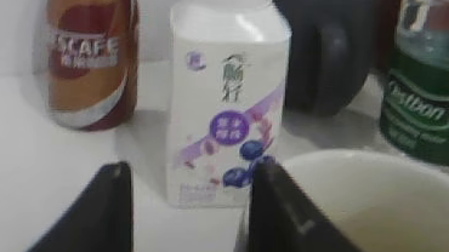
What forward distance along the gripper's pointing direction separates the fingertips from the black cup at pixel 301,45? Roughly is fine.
244 millimetres
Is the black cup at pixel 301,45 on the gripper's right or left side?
right
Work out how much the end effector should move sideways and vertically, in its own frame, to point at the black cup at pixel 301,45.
right 72 millimetres, down 56 millimetres
